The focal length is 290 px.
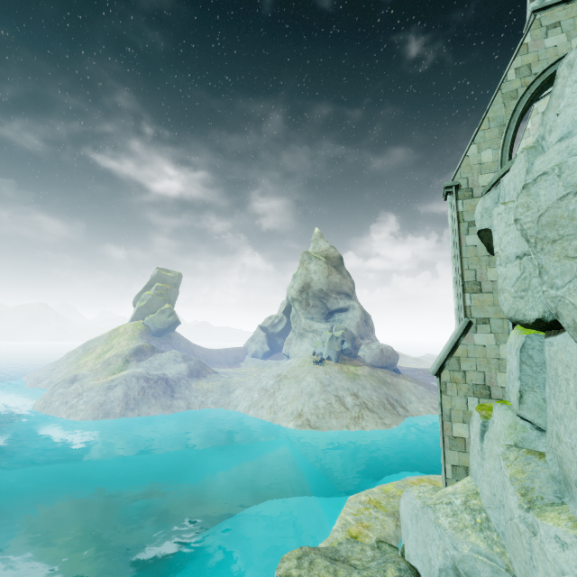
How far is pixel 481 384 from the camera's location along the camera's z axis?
29.6 feet

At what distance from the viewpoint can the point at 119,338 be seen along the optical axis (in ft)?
192

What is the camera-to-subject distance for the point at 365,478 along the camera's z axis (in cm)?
2600

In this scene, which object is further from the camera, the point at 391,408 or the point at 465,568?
the point at 391,408

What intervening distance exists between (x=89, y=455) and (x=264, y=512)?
2149cm

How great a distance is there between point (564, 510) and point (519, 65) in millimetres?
12974

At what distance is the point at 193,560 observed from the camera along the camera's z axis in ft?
53.2

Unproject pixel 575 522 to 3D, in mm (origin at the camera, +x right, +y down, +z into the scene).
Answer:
(3760, 3063, 3777)

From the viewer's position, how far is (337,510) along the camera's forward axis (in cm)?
1822

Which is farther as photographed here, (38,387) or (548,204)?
(38,387)

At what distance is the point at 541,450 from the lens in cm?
578

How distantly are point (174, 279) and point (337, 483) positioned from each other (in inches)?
2355

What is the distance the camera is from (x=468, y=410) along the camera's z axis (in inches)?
356

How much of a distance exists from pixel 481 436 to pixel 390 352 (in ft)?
140

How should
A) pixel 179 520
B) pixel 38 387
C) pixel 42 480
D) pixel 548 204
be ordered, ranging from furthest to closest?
pixel 38 387, pixel 42 480, pixel 179 520, pixel 548 204

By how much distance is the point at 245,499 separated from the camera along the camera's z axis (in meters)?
25.2

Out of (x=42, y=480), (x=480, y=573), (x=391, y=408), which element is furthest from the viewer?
(x=391, y=408)

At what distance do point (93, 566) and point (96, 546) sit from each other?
1314 mm

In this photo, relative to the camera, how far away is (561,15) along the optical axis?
9.66 m

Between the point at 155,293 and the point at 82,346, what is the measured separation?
17.9 m

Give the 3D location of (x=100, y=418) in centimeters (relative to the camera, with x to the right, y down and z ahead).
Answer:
(-2193, 1520, 3366)

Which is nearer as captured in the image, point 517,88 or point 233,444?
point 517,88

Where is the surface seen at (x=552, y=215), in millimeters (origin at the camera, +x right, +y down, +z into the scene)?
(3396, -935, 3715)
